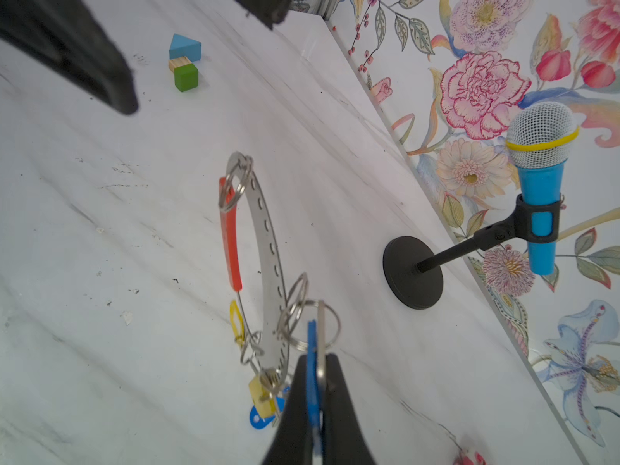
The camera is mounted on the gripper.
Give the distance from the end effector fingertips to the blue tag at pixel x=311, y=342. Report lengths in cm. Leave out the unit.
2.4

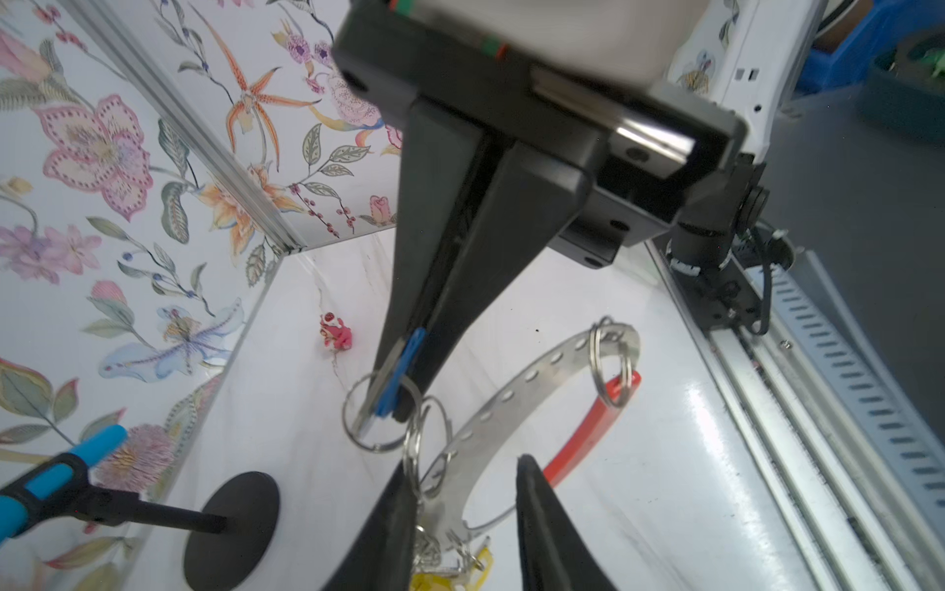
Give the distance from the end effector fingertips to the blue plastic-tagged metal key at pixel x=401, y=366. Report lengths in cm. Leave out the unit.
4.0

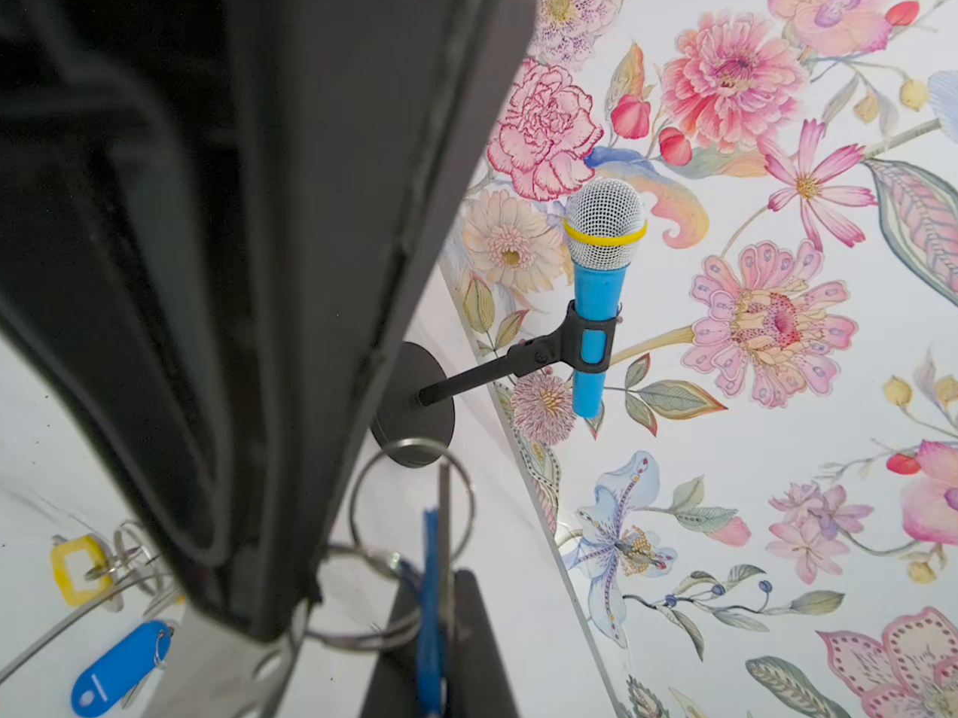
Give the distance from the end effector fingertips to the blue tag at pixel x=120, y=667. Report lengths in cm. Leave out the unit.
27.0

